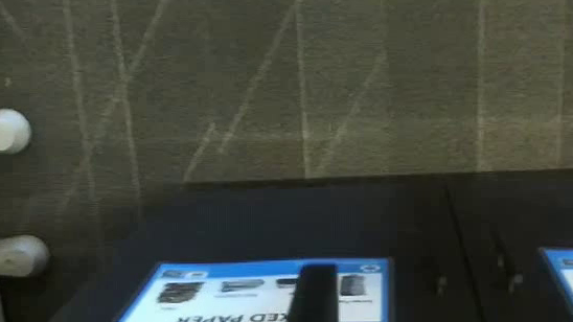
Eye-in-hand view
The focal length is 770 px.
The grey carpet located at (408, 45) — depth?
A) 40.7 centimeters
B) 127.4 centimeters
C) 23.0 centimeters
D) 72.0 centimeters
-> B)
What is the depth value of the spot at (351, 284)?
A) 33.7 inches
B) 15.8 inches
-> A)
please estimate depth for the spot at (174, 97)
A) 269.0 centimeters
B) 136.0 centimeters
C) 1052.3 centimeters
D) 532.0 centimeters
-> B)
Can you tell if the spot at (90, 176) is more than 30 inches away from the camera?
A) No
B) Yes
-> B)
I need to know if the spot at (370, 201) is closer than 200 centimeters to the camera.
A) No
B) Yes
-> B)
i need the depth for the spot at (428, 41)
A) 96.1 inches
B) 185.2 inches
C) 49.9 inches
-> C)
